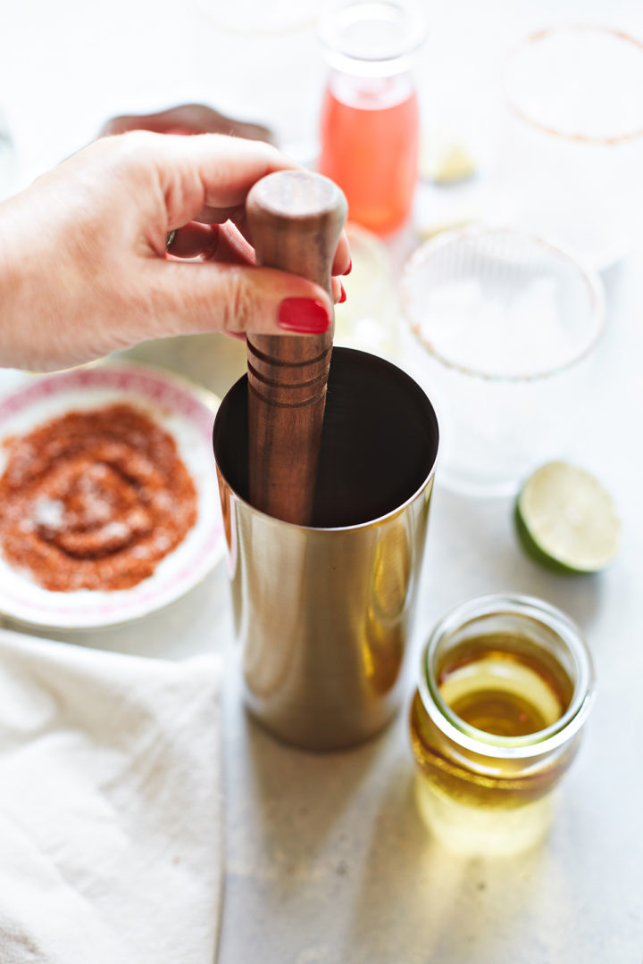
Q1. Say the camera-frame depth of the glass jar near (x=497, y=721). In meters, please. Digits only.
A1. 0.630

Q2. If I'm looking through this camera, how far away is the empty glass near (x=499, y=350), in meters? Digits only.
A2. 0.750

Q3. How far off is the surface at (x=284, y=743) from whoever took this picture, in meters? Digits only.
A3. 0.654

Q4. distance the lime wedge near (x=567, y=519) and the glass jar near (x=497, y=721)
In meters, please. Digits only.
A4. 0.117

